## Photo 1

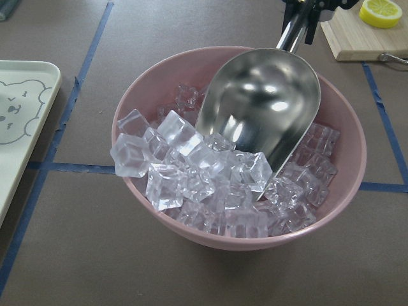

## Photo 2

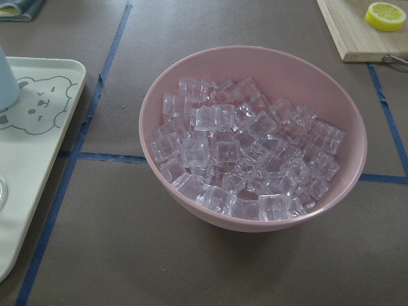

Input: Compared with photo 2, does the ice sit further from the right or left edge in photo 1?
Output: right
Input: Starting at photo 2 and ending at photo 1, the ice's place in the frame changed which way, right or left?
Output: left
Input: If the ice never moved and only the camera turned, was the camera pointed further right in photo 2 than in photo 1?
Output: no
